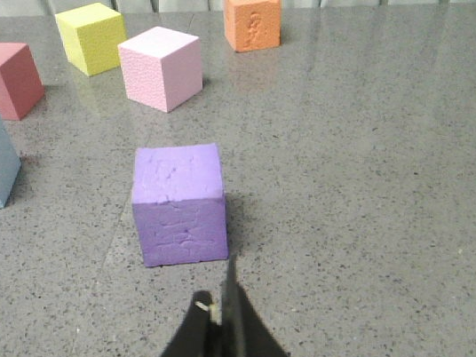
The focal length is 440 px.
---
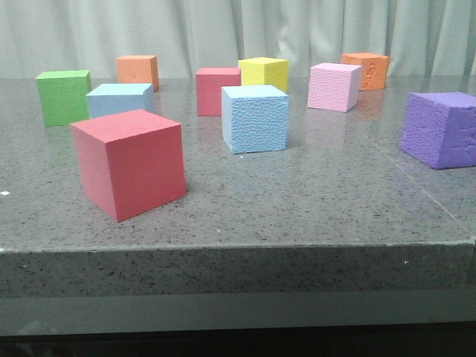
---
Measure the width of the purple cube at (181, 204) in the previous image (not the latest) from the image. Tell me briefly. Something like 6 cm.
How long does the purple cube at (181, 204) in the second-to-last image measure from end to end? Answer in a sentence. I make the purple cube at (181, 204) in the second-to-last image about 8 cm.
